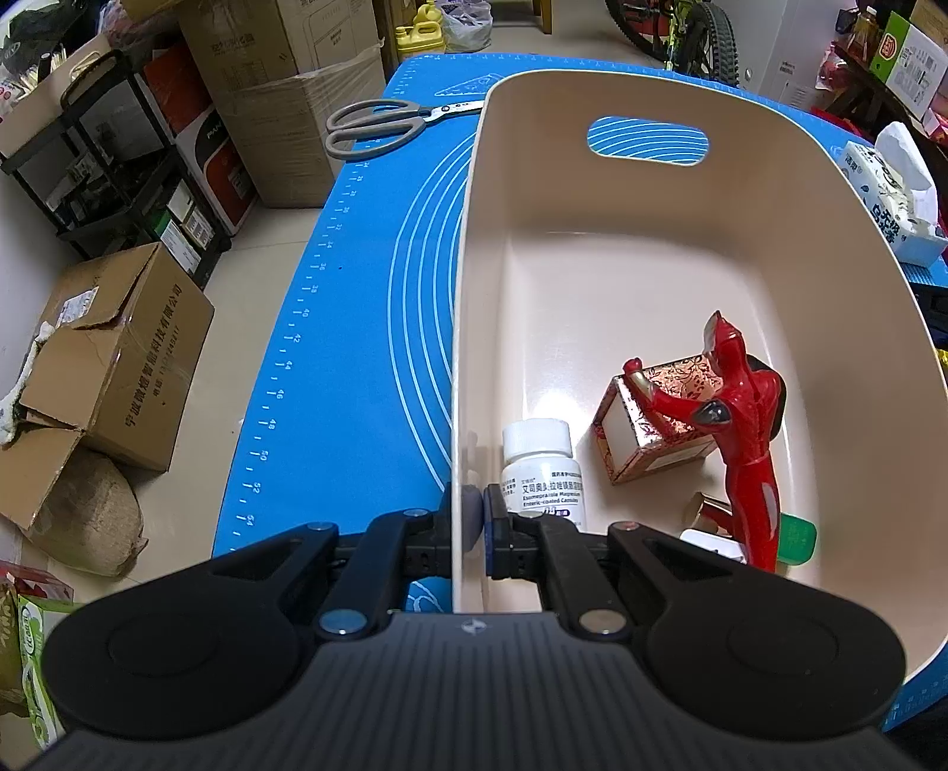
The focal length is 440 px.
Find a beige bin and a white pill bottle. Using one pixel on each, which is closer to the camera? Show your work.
Beige bin: at (591, 261), depth: about 28.0 cm
White pill bottle: at (541, 477), depth: about 18.7 cm
Compare the depths: 18.7 < 28.0
Answer: white pill bottle
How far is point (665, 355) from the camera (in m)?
0.247
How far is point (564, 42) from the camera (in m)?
1.358
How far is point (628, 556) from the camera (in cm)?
7.8
